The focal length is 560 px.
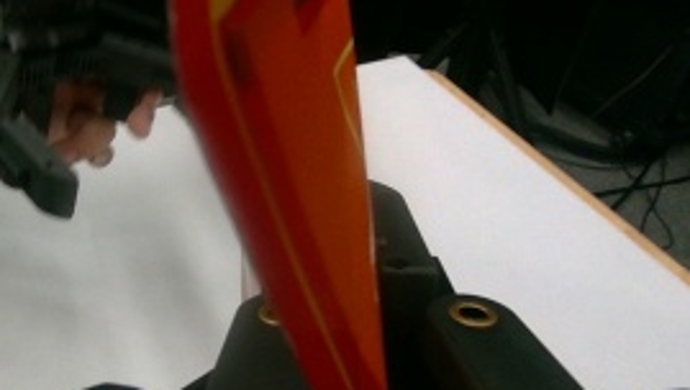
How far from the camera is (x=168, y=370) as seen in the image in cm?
35.3

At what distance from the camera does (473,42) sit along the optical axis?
1.600 meters

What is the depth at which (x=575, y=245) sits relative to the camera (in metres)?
0.485

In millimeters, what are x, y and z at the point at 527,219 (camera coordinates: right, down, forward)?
(156, 21, 502)

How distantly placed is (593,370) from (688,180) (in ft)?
4.886

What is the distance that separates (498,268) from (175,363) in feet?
0.844

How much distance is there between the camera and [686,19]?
1.345 metres

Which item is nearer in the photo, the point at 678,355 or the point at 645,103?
the point at 678,355

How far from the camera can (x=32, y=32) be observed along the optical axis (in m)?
0.234

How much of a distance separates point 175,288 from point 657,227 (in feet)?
4.674

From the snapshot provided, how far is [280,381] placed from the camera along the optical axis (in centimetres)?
6.2

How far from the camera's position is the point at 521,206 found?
515 millimetres

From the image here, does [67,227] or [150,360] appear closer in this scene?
[150,360]

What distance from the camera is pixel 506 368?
0.208 ft

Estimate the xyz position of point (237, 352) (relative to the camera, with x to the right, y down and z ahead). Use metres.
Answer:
(-0.013, 0.019, 0.066)

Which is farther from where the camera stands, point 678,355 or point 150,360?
point 678,355

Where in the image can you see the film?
(286, 150)

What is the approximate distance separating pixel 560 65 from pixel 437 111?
1024 millimetres
